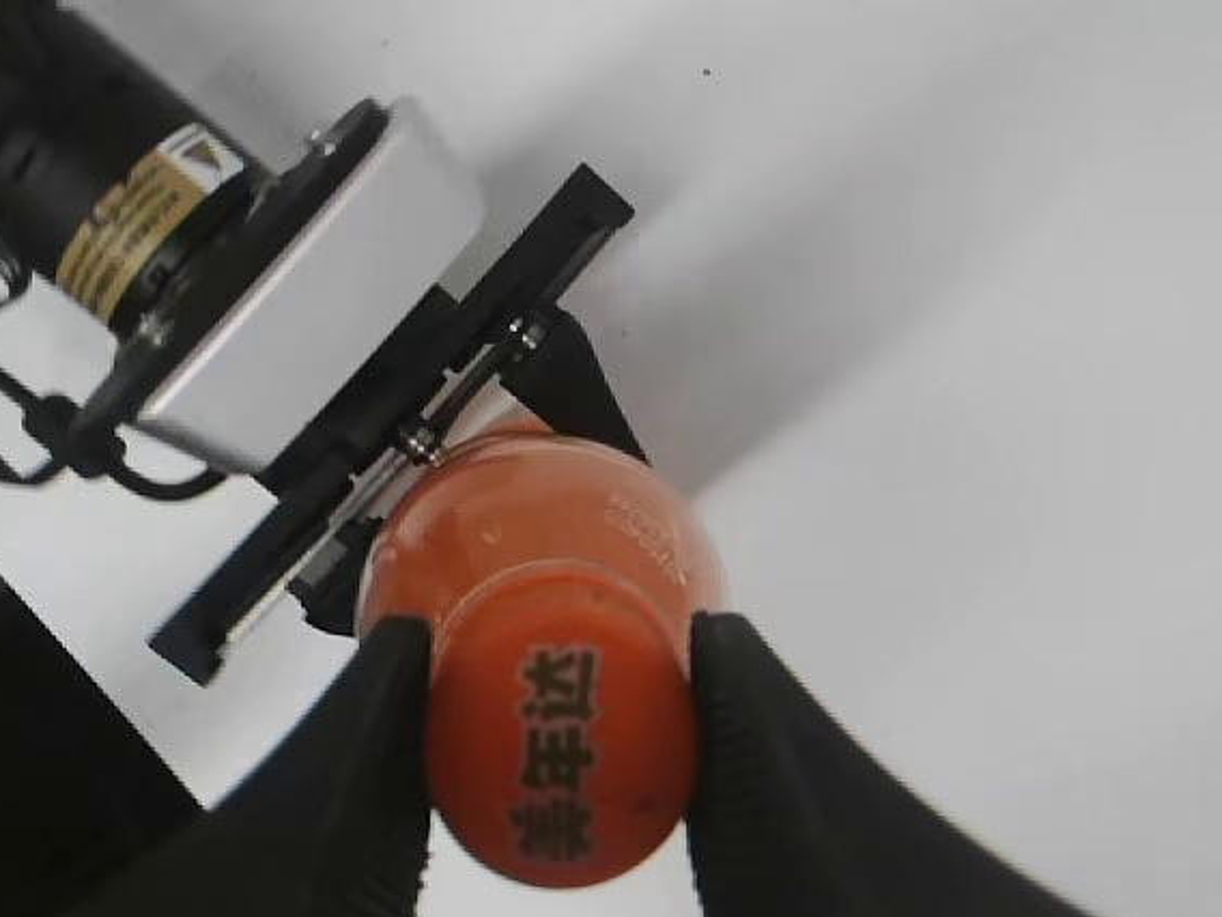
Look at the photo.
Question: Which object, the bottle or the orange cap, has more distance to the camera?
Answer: the bottle

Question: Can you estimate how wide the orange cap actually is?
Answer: 1.0 inches

